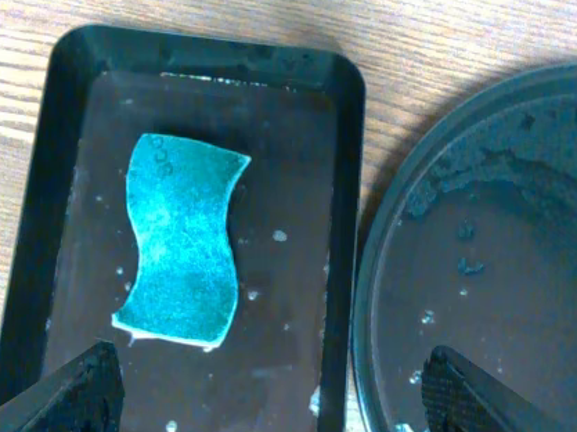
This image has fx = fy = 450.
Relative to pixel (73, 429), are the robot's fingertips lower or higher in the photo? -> Higher.
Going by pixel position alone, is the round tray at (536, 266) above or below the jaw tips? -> Above.
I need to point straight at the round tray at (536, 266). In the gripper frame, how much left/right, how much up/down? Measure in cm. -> Right 17.4 cm / down 9.2 cm.
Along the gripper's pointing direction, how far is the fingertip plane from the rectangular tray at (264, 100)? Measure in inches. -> 9.2 in.
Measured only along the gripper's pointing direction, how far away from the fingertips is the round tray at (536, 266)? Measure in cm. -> 17.9 cm.
